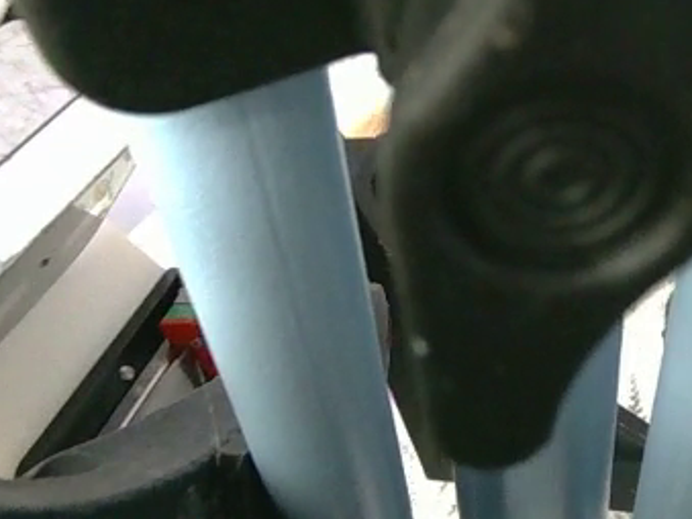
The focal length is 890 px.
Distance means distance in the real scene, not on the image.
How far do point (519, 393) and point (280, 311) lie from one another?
19 millimetres

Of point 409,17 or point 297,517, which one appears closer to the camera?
point 409,17

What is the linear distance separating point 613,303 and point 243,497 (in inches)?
1.54

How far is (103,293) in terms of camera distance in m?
0.181

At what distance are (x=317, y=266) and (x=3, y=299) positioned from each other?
84mm

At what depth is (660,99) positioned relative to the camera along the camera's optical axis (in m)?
0.046

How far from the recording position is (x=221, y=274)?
6.9 centimetres

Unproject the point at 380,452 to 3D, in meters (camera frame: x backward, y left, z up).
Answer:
(-0.083, -0.003, -0.017)

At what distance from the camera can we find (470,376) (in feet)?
0.204

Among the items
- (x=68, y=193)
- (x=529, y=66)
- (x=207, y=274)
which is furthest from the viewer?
(x=68, y=193)

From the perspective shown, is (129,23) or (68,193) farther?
(68,193)

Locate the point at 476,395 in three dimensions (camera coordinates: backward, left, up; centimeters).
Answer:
(-6.4, -0.9, -1.0)

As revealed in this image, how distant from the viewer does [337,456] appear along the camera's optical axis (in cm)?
8.1

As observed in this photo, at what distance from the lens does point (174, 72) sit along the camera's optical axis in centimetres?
5.7

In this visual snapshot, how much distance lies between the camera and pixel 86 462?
8.4 cm

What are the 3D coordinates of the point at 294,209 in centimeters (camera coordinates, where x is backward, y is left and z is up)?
(-6.5, 0.3, 0.4)

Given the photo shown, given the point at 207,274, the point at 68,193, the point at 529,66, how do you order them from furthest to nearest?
the point at 68,193, the point at 207,274, the point at 529,66

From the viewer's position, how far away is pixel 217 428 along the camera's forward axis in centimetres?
9.1

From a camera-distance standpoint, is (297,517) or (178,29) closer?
(178,29)

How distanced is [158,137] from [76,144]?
0.075 meters

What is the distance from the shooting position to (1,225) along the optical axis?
0.123 meters

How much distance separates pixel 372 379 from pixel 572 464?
0.87 inches

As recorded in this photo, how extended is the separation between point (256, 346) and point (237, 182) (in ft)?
0.050
